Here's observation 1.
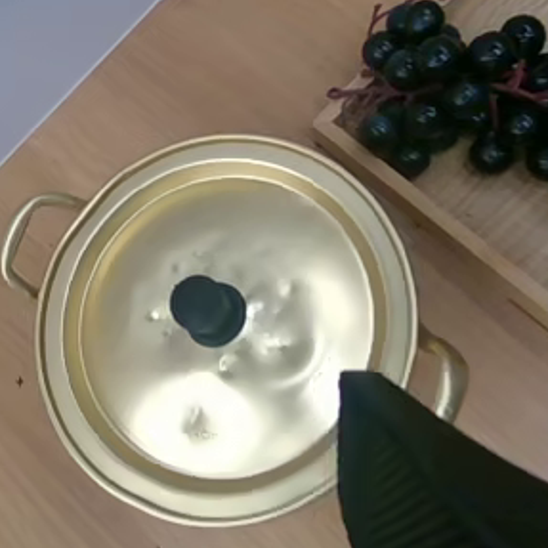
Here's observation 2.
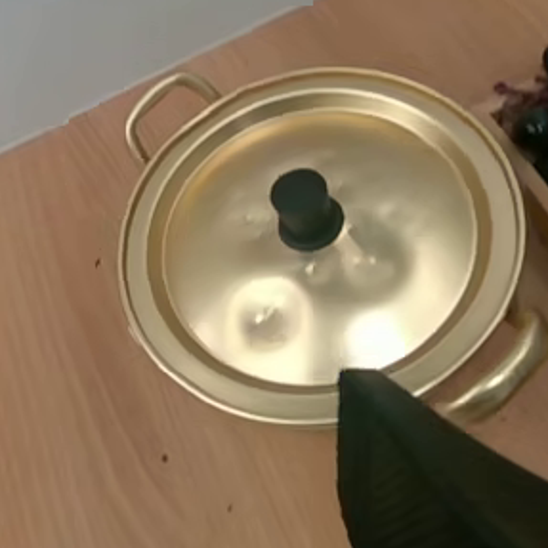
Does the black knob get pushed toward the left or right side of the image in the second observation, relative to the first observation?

right

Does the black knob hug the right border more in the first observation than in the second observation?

no

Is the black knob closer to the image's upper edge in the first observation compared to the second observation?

no

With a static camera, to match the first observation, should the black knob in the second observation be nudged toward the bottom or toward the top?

toward the bottom

